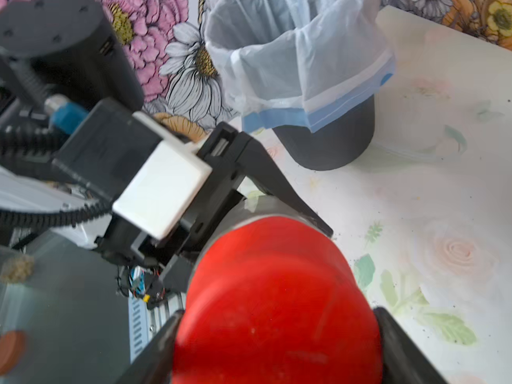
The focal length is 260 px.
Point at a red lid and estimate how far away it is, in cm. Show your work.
Location: (278, 330)
Opposite edges: (186, 305), (369, 305)
Size in the image = 369 - 186 = 183 px
True size: about 5.2 cm
Depth = focal length * true size / size in the image = 260 * 5.2 / 183 = 7.4 cm
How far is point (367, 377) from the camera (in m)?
0.073
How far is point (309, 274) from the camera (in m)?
0.071
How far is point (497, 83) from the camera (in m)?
0.456
